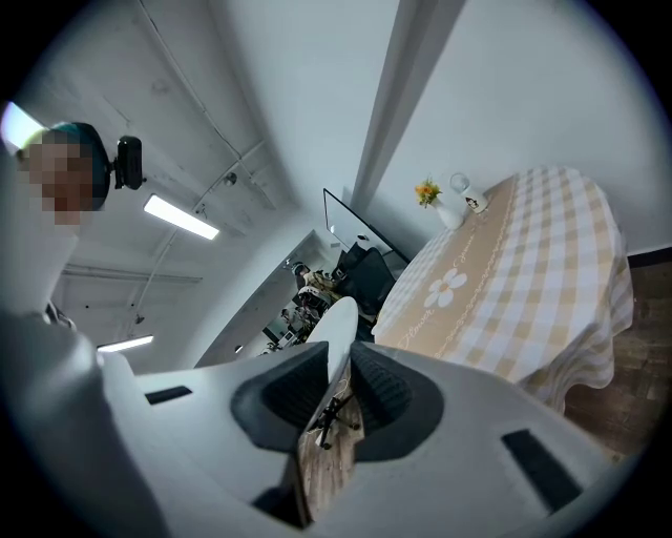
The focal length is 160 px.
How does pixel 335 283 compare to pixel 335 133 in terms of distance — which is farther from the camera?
pixel 335 283

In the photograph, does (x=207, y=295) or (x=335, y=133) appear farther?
(x=207, y=295)

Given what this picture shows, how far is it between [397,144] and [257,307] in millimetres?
4902

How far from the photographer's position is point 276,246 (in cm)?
338.9

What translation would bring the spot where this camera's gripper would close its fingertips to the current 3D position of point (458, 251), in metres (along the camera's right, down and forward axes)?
(0.498, -0.107, 0.447)

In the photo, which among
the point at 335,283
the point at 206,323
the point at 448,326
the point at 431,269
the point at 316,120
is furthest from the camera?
the point at 206,323

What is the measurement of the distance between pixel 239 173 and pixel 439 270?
2.708 meters

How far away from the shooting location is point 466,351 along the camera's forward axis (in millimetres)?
246

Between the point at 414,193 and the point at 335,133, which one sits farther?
the point at 414,193

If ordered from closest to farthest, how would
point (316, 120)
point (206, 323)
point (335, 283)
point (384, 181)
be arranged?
point (316, 120)
point (384, 181)
point (335, 283)
point (206, 323)

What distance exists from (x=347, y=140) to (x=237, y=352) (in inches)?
230.04

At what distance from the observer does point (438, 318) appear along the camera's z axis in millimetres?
404

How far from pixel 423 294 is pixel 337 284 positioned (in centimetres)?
144.0

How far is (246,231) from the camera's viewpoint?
3301 millimetres

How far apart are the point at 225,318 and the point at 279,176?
11.187ft

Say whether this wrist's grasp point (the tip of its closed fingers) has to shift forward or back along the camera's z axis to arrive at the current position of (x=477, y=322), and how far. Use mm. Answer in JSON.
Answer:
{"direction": "forward", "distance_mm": 166}

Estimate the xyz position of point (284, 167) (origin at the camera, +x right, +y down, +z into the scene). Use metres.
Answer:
(-0.798, -1.443, 2.062)

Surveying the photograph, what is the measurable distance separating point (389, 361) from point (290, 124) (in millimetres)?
1714

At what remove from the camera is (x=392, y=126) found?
715mm

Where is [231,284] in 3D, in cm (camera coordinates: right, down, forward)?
(-247.7, 44.8, 326.8)

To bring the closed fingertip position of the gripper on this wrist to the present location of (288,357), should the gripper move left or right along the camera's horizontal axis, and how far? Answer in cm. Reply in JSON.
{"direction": "left", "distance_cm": 2.0}

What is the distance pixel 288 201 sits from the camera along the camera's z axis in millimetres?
3429

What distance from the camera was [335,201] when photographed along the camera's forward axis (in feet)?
4.849

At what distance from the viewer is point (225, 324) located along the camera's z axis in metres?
3.214

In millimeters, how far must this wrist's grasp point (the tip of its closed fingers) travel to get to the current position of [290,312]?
4931

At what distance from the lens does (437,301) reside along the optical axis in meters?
0.471

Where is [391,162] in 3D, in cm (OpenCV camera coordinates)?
(37.4, -72.3, 96.9)
